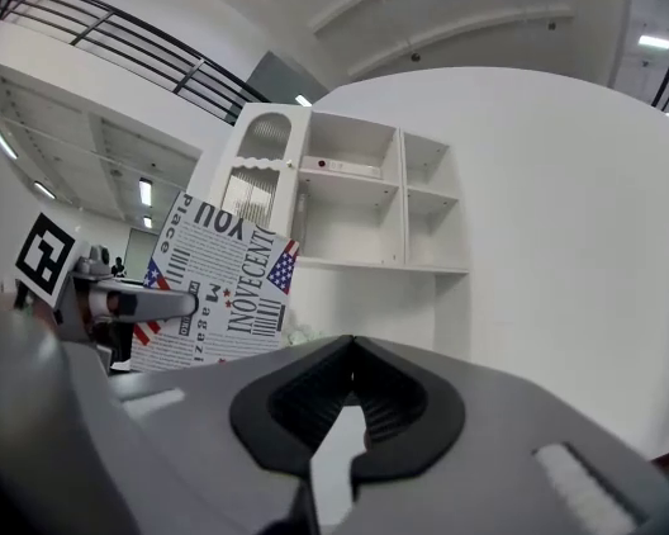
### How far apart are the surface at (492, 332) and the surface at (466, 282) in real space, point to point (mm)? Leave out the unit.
220

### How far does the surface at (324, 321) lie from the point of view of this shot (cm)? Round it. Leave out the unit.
96

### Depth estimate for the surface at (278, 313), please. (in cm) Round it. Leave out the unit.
26

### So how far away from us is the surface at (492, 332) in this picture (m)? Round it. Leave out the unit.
0.56

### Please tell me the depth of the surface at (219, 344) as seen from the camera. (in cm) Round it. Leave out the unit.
21

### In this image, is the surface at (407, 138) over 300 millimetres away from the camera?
yes

